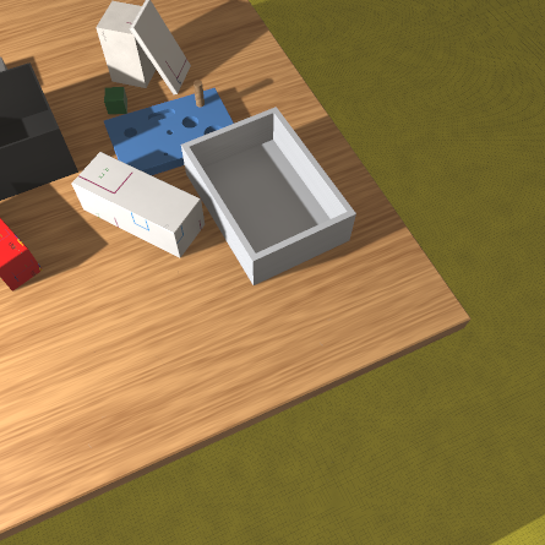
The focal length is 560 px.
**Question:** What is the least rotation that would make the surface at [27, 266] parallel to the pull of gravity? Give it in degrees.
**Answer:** About 0°

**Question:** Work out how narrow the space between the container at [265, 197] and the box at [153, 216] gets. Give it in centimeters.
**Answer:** About 1.3 cm

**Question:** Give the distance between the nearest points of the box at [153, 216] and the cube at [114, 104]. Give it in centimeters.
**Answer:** About 11.3 cm

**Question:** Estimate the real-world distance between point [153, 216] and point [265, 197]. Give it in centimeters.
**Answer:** About 14.7 cm

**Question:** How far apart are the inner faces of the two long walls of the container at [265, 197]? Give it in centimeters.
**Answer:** About 11.7 cm

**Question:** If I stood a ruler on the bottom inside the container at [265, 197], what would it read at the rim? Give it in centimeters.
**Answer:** About 4.8 cm

